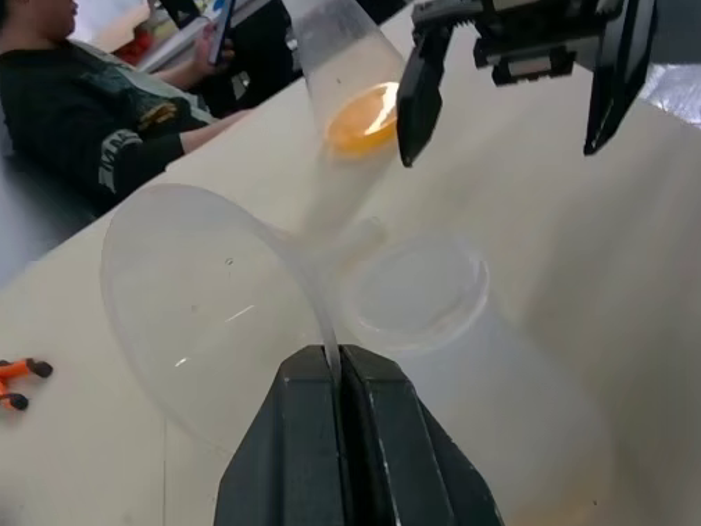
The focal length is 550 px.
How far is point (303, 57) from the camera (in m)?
0.499
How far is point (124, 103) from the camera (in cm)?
102.6
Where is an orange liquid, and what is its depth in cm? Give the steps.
Pixel: (364, 125)
Endpoints: (353, 99), (383, 143)
Apparent size = sqrt((383 - 353)**2 + (143 - 99)**2) = 53 px
Physical size ~ 5.0 cm
Depth = focal length * physical size / apparent size = 550 * 5.0 / 53 = 51.9 cm
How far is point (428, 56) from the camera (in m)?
0.288
